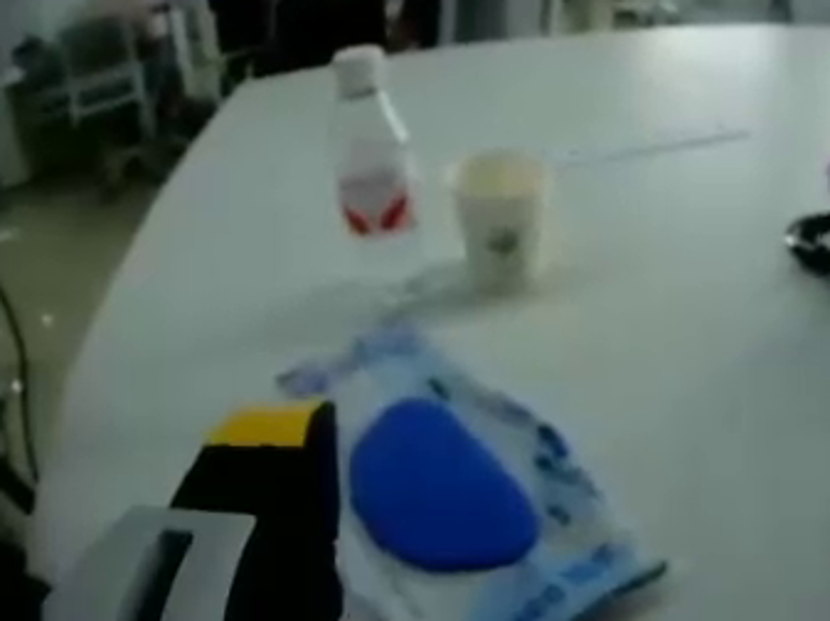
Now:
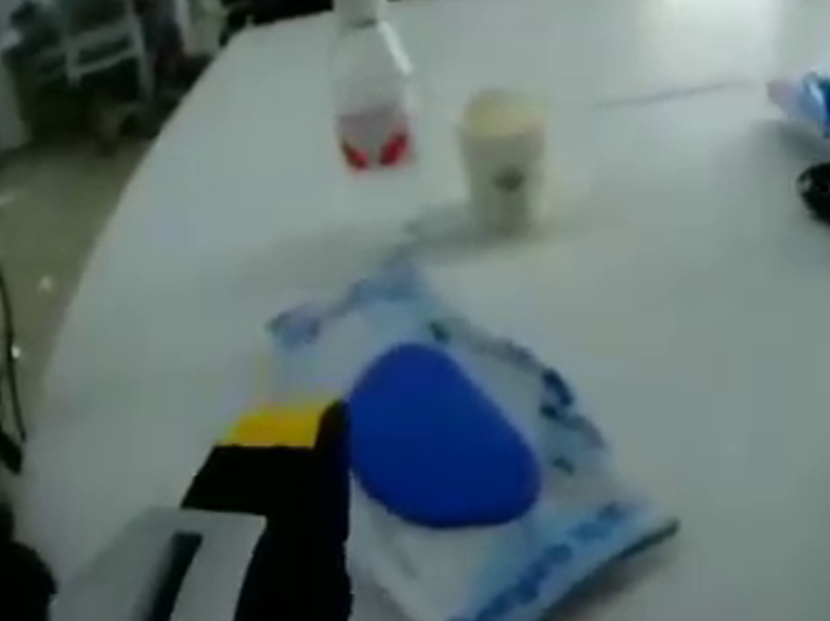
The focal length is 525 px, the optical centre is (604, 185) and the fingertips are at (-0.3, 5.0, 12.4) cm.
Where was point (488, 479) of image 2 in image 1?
[486, 526]
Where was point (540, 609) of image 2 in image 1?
out of view
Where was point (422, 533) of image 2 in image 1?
[424, 578]
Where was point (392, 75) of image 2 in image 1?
[390, 142]
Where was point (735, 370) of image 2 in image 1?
[725, 422]
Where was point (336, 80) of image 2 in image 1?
[336, 137]
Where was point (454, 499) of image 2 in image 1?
[453, 544]
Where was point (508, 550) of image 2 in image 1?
[505, 591]
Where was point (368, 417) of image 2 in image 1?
[370, 469]
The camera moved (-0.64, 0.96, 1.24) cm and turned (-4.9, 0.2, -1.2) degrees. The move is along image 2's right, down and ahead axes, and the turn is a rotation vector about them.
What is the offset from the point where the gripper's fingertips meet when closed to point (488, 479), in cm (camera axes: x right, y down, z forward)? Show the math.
Same point in image 1: (486, 526)
Lens distortion: too large to triangulate
Depth ~ 18.8 cm
Right of the camera ~ -4.8 cm
Down from the camera ~ 12.1 cm
From the fingertips = (right, down, depth) - fingertips = (-4.8, 12.1, 18.8) - (-0.3, 5.0, 12.4) = (-4.5, 7.1, 6.4) cm
Is that point where the fingertips would close? no
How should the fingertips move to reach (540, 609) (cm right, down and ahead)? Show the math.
Same point in image 1: out of view, so can't triangulate
Depth ~ 13.2 cm
Right of the camera ~ -2.1 cm
Down from the camera ~ 14.2 cm
From the fingertips = (right, down, depth) - fingertips = (-2.1, 14.2, 13.2) - (-0.3, 5.0, 12.4) = (-1.8, 9.2, 0.8) cm
Is that point where the fingertips would close? no
